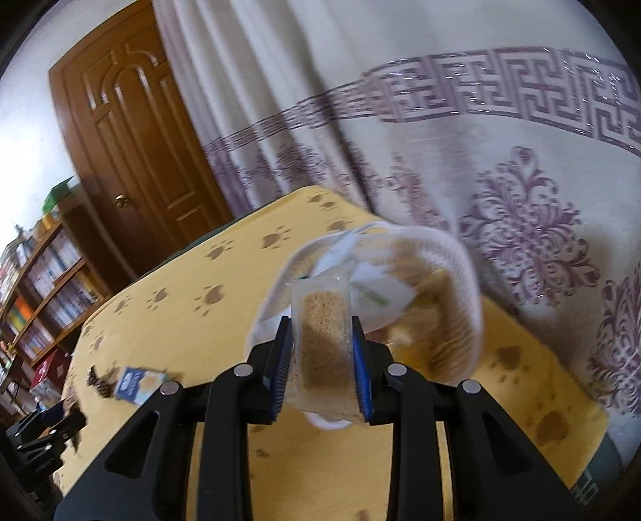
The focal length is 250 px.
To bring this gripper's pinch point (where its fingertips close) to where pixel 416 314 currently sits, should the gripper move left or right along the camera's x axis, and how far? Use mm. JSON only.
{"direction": "right", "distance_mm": 76}

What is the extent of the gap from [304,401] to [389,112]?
0.208 meters

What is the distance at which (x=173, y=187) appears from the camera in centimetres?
110.2

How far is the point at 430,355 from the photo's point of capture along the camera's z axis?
15.6cm

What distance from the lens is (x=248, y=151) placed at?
2.273ft

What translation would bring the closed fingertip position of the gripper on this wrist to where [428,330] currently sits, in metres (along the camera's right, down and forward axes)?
(0.083, 0.015, 0.040)

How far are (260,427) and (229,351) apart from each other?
0.108 meters

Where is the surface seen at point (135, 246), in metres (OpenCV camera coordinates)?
(-1.063, -0.092, 1.141)

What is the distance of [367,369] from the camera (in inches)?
3.15

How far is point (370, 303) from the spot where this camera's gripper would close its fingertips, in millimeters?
35

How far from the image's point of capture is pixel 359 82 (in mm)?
227

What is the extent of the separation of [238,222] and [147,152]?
0.954m

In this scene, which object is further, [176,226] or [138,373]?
[176,226]

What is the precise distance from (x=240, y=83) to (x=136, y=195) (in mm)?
975

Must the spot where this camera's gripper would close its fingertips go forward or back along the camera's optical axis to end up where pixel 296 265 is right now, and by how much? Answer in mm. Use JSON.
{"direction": "forward", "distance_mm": 112}

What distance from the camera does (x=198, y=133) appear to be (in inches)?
33.18

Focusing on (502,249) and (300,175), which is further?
(300,175)

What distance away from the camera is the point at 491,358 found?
0.152 meters

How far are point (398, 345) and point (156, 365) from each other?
0.328 meters

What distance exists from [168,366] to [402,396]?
32.8 cm

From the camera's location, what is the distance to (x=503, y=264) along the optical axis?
0.612ft

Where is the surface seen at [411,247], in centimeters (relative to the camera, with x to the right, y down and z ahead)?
(8.9, -1.4, 22.3)

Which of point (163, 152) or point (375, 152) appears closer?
point (375, 152)

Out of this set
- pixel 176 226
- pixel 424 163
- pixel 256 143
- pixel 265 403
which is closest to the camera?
pixel 265 403

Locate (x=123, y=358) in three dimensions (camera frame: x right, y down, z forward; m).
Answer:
(-0.343, 0.170, 0.307)

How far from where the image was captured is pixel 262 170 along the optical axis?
746 millimetres

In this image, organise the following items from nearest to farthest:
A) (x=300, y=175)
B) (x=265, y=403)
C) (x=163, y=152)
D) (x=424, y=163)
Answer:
(x=265, y=403) → (x=424, y=163) → (x=300, y=175) → (x=163, y=152)
